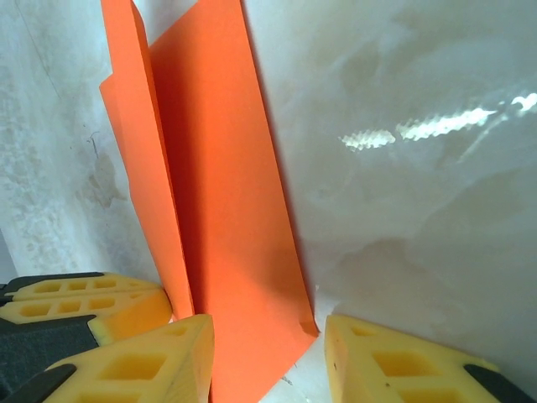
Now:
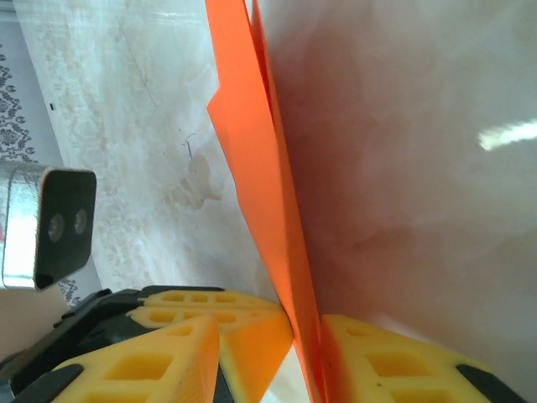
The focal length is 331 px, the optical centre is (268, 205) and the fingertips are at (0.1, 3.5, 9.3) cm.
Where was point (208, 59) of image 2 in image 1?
[105, 57]
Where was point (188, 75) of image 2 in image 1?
[88, 70]
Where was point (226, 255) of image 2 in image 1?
[135, 254]
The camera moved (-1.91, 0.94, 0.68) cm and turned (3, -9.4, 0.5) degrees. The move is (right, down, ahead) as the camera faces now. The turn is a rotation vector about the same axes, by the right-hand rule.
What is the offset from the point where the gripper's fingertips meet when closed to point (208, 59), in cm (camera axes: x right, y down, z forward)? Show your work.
Match in image 1: (105, 57)
Lens distortion: small
Corrected for the turn = (105, 57) rotated by (-3, 9.4, -0.5) degrees = (169, 87)
Parallax in x = 169 - 208 = -39 px
Pixels from centre = 169 - 268 = -99 px
Depth = (focal length * move right - pixels from centre * move ahead) / parallax = (331 * (-1.91) - (-99) * 0.68) / (-39) = (-632.21 - (-67.32)) / (-39) = -564.89 / (-39) = 14.5 cm
Right of the camera = (x - centre x) * depth / focal length = (208 - 268) * 14.5 / 331 = -2.6 cm
Down from the camera = (y - centre y) * depth / focal length = (59 - 205) * 14.5 / 331 = -6.4 cm
From the fingertips = (right, down, depth) - fingertips = (-2.6, -6.4, 14.5) - (0.1, 3.5, 9.3) = (-2.7, -9.9, 5.2) cm
Is that point where the fingertips would close? no
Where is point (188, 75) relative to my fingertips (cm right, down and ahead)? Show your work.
Match in image 1: (88, 70)
Lens distortion: small
Corrected for the turn = (88, 70) rotated by (-3, 9.4, -0.5) degrees = (155, 100)
Parallax in x = 155 - 188 = -33 px
Pixels from centre = 155 - 268 = -113 px
Depth = (focal length * move right - pixels from centre * move ahead) / parallax = (331 * (-1.91) - (-113) * 0.68) / (-33) = (-632.21 - (-76.84)) / (-33) = -555.37 / (-33) = 16.8 cm
Right of the camera = (x - centre x) * depth / focal length = (188 - 268) * 16.8 / 331 = -4.1 cm
Down from the camera = (y - centre y) * depth / focal length = (75 - 205) * 16.8 / 331 = -6.6 cm
From the fingertips = (right, down, depth) - fingertips = (-4.1, -6.6, 16.8) - (0.1, 3.5, 9.3) = (-4.2, -10.1, 7.5) cm
Is that point where the fingertips would close? no
